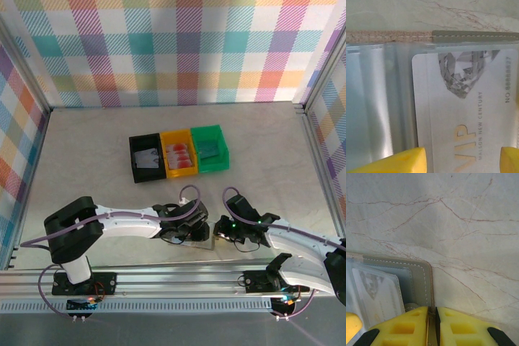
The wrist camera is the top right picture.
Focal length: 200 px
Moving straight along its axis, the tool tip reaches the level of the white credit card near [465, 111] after 1.7 centimeters.
